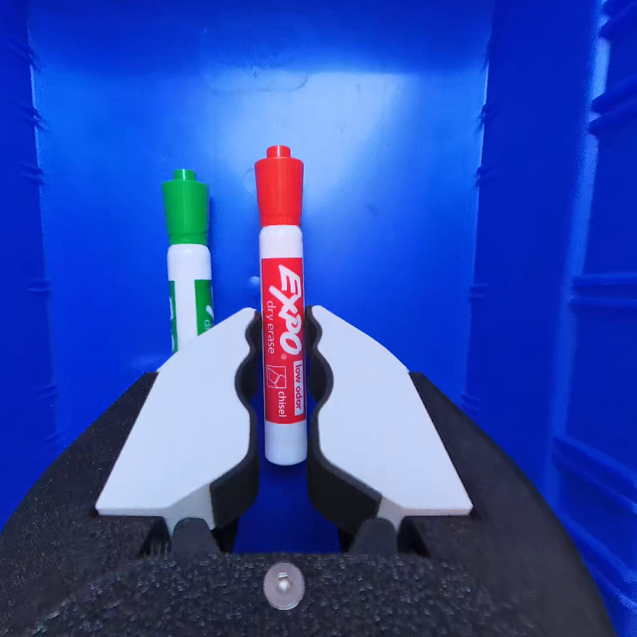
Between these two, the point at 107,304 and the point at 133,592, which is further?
the point at 107,304

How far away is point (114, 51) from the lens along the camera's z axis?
0.470 ft

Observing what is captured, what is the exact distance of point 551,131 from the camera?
0.120m

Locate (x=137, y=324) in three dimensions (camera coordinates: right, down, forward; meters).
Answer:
(-0.082, 0.003, 0.152)

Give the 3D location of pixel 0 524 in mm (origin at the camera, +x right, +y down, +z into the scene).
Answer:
(-125, 81, 124)

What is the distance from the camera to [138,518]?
57 mm

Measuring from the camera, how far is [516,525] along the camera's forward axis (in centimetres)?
6.2

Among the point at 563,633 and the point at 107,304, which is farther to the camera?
the point at 107,304

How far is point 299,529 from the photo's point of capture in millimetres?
162

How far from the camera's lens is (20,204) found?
13.4 cm

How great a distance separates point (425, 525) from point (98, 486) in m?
0.059

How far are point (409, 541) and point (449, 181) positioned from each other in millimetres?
138

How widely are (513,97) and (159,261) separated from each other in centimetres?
14.8

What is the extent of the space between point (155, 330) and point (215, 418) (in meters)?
0.092

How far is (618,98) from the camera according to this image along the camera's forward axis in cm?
10.0

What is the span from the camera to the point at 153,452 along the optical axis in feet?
0.225

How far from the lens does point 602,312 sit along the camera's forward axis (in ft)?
0.333

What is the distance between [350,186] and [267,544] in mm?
166

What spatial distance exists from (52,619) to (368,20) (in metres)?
0.196

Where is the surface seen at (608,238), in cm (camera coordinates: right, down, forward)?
(7.4, -2.0, 10.1)
